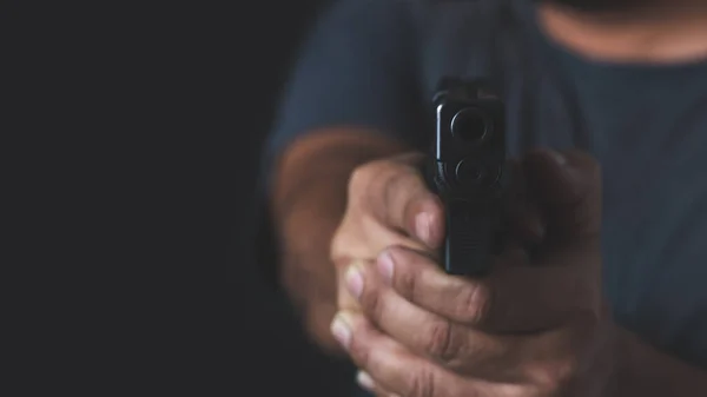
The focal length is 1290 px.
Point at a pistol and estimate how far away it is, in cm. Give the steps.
Position in the image: (470, 172)
Opposite edges: (468, 80), (473, 273)
Span in pixels = √((473 - 468)² + (273 - 80)²) = 193 px
Real span ≈ 7.3 cm
Depth = focal length × real span / span in pixels = 1290 × 7.3 / 193 = 48.8 cm
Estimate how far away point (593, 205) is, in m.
0.594
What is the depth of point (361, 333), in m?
0.646
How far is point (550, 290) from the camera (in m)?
0.588
